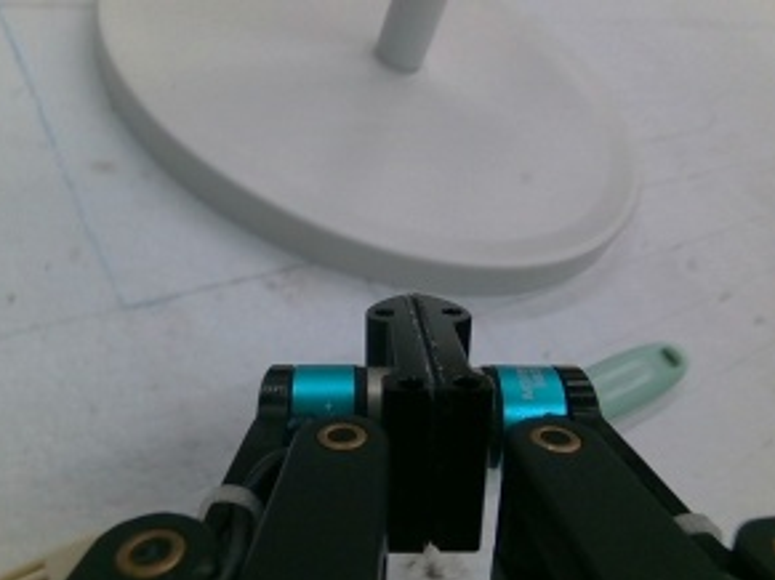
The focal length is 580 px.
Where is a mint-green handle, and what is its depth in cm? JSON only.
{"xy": [637, 373], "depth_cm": 16.7}
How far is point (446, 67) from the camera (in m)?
0.23
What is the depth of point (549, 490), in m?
0.06
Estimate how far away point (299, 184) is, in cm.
16.1
